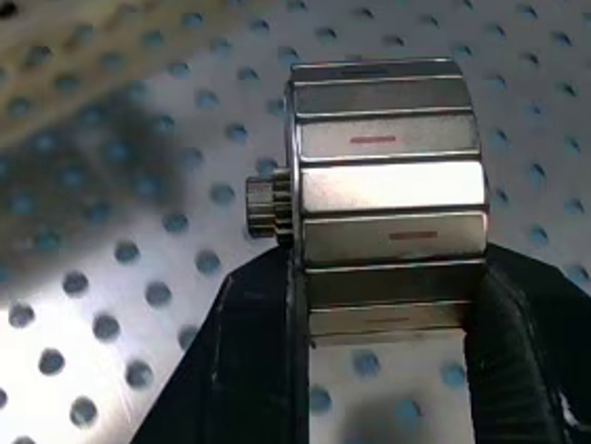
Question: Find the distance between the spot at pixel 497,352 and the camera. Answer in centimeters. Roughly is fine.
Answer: Approximately 9 centimetres.

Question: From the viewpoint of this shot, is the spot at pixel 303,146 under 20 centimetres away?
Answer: Yes.

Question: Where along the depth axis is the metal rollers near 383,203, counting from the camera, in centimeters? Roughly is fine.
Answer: Approximately 9 centimetres.

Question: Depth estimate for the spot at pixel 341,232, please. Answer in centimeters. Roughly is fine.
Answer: Approximately 9 centimetres.

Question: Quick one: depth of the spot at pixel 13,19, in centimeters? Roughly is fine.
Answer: Approximately 24 centimetres.

